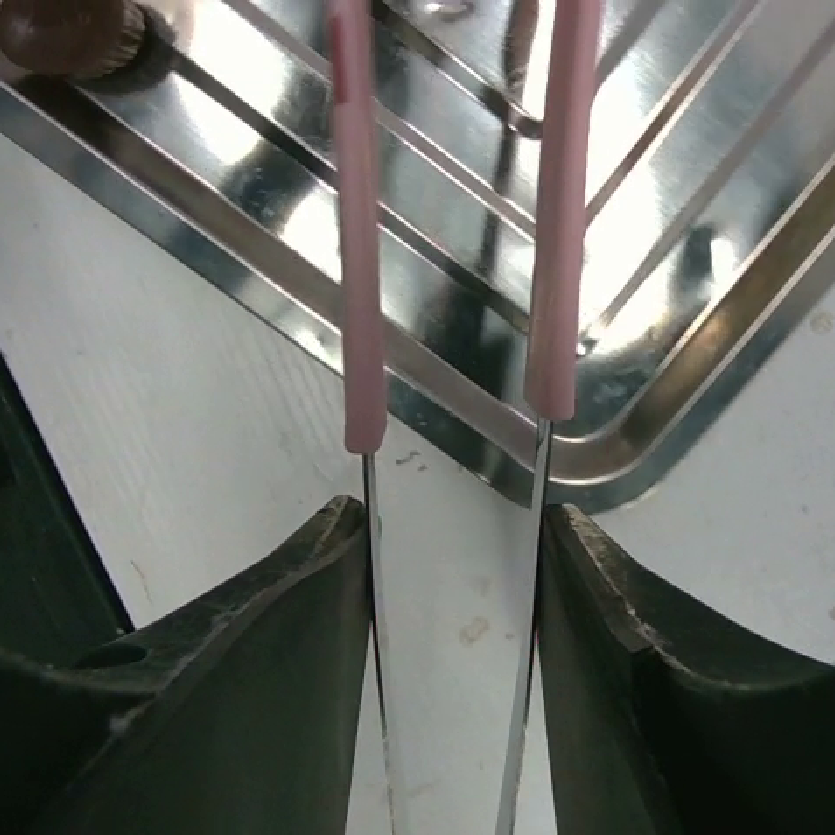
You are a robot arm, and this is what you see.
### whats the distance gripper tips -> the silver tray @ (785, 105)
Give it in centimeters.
15.2 centimeters

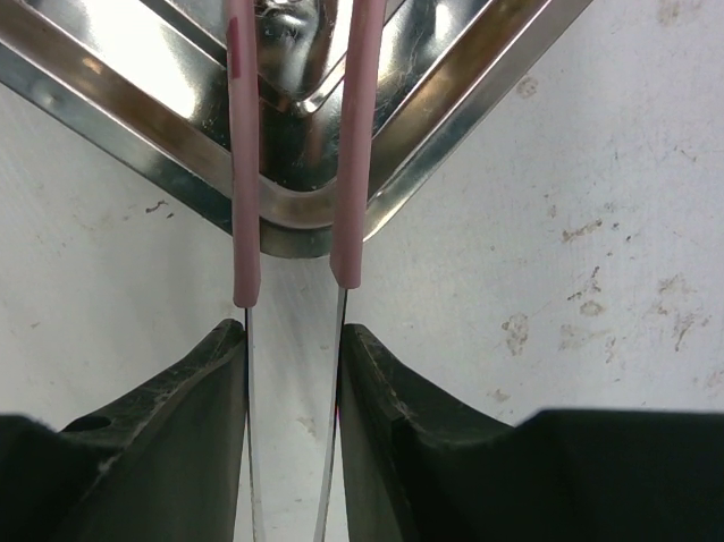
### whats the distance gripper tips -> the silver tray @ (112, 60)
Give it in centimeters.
9.8 centimeters

